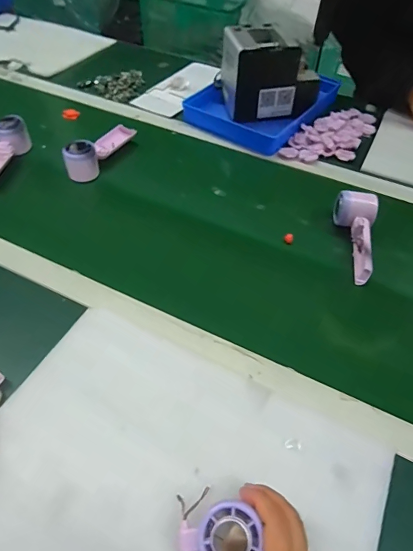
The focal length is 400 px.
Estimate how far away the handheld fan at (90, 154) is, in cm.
75.0
